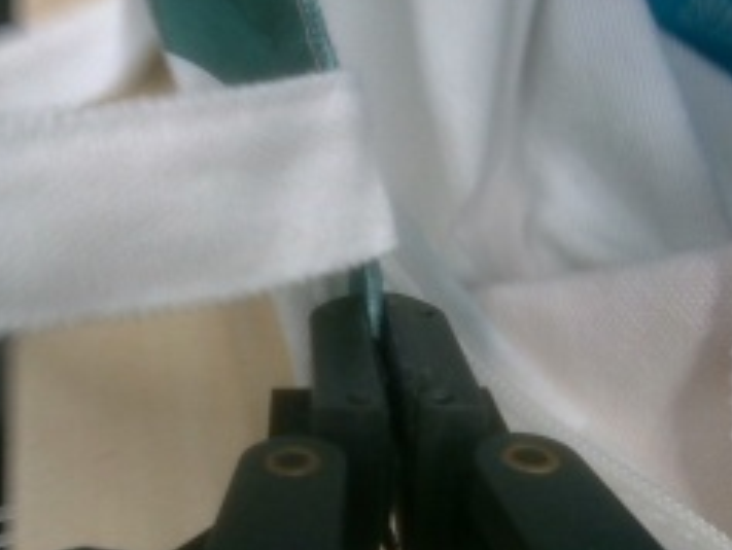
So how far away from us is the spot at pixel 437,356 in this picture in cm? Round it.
9 cm

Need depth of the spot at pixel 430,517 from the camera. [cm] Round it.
8 cm

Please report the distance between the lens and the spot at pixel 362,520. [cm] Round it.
8 cm

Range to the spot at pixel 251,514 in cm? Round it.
6 cm

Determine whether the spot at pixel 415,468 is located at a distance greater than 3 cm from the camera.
yes

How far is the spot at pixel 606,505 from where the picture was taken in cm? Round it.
6 cm

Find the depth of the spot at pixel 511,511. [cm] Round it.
6 cm

